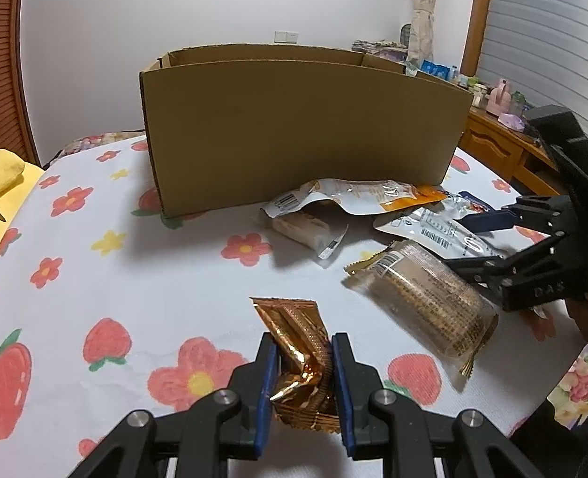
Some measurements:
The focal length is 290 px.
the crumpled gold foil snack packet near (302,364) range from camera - 3.9 inches
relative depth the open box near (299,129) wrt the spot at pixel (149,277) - 1.3 inches
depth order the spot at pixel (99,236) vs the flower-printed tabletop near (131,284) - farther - the spot at pixel (99,236)
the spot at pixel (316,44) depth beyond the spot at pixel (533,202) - 64.6 inches
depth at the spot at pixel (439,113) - 9.3 inches
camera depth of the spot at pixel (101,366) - 4.9 inches
